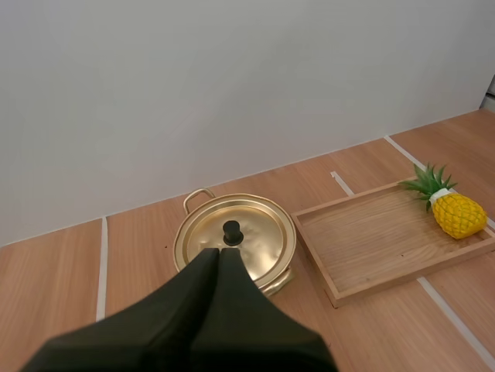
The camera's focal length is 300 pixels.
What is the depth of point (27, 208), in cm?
52.0
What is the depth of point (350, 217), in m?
0.507
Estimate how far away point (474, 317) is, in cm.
37.8
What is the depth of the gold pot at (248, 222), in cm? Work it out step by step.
Real size ≈ 16.7 cm
Opposite edges: (181, 226), (293, 252)
Size in the image = √((293 - 181)² + (252 - 226)²) = 115 px
Depth = focal length × real size / size in the image = 300 × 16.7 / 115 = 43.6 cm
